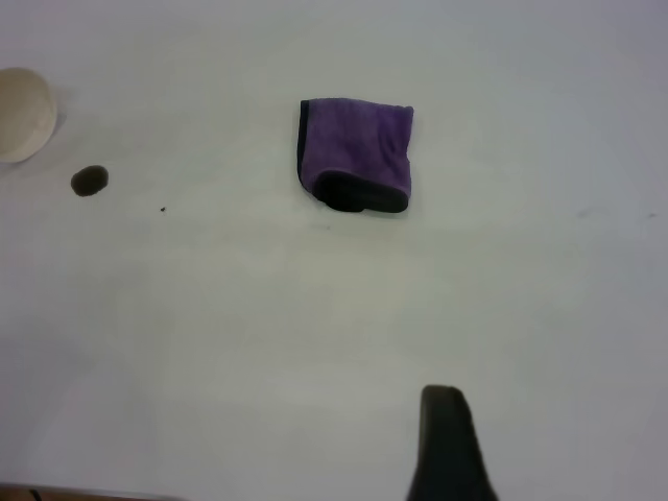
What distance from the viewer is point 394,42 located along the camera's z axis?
2.234 ft

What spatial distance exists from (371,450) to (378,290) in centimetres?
13.0

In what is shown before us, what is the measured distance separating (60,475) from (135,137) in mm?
319

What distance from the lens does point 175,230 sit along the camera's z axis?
565mm

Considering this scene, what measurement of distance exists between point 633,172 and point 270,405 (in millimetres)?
384

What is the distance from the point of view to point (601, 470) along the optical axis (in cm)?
44.8

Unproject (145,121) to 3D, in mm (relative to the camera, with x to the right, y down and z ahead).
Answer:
(-181, -133, 633)

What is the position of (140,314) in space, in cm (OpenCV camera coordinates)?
(-15.4, 4.8, 52.3)

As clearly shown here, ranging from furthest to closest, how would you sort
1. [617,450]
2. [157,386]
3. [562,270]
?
[562,270]
[157,386]
[617,450]

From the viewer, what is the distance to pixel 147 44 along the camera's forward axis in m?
0.692

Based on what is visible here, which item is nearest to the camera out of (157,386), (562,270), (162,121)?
(157,386)

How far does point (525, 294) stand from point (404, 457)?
0.550 ft

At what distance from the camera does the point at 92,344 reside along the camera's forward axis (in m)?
0.511

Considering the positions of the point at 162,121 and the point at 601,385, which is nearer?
the point at 601,385

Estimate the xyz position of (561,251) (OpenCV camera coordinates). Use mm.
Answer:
(197, -4, 541)

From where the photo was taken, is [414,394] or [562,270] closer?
[414,394]

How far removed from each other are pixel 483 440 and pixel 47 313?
1.180ft

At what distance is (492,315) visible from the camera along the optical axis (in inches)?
20.15

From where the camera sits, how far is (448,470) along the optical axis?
0.094 metres

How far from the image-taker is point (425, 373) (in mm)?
489

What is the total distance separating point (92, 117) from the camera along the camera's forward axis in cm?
63.8

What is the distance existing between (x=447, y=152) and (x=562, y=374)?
229 millimetres

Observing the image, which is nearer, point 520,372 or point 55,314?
point 520,372
